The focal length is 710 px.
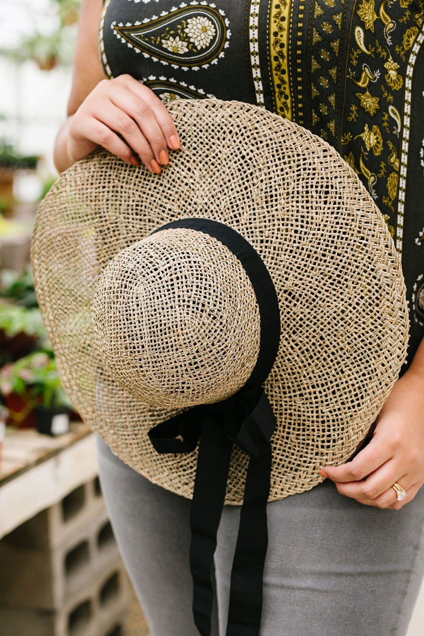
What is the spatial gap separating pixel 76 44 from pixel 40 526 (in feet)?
3.84

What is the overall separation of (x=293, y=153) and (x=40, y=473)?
1.16 m

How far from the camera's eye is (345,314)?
704 millimetres

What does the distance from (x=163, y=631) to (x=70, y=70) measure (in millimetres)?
4132

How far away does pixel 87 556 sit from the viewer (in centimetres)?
186

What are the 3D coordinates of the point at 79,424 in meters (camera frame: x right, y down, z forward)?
(-0.35, 0.28, 1.90)

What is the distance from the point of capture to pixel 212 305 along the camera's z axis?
2.09 ft

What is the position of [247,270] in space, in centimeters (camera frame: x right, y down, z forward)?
(3, -5, 70)

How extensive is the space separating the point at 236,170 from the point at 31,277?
6.42 ft

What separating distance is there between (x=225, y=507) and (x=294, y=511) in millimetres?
87

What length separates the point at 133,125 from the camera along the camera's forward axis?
2.50 feet

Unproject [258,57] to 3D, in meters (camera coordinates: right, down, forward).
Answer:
(0.05, -0.27, 0.73)

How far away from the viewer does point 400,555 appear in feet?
2.44

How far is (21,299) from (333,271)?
6.52ft

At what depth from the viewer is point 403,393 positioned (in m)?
0.71

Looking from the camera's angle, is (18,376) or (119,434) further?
(18,376)

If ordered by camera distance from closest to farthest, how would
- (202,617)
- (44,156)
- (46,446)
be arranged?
(202,617), (46,446), (44,156)

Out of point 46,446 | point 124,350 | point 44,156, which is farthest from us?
point 44,156

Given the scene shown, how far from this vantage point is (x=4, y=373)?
186 centimetres

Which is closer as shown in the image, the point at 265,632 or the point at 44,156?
the point at 265,632

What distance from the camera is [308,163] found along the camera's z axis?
702 millimetres

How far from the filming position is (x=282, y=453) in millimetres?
755

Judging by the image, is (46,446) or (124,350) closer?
(124,350)
